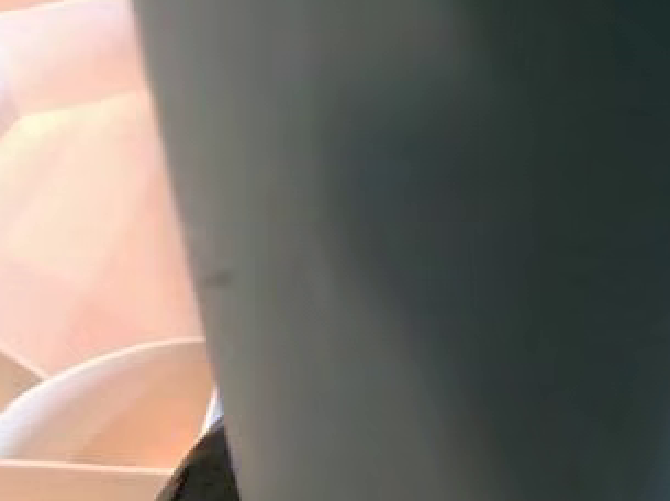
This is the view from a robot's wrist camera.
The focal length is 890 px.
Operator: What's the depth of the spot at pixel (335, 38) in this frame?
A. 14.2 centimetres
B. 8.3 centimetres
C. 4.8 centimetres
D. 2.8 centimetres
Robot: C
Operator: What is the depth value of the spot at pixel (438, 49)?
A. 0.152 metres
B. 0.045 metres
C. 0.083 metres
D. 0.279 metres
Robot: B
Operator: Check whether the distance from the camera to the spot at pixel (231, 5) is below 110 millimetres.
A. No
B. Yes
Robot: B
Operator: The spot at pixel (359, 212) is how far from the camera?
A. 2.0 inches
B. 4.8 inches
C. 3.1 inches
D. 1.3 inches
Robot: A
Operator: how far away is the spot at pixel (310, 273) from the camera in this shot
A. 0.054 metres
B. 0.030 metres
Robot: A
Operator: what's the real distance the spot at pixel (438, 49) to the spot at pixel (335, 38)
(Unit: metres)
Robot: 0.006 metres
